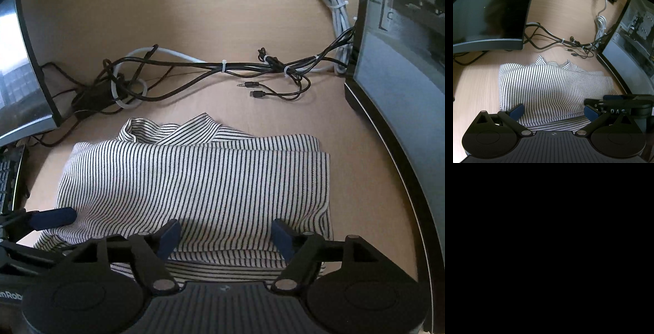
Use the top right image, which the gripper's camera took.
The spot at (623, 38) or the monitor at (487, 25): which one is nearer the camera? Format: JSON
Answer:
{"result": "monitor at (487, 25)"}
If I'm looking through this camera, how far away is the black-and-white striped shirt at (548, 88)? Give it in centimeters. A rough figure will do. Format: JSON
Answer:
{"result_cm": 18}
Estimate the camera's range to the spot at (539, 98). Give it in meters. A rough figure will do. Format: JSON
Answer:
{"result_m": 0.17}
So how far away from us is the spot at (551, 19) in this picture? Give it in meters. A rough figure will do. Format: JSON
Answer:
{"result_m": 0.30}
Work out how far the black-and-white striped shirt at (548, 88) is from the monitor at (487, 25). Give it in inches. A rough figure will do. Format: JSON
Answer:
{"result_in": 6}
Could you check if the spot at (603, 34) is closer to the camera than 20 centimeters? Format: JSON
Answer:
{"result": false}
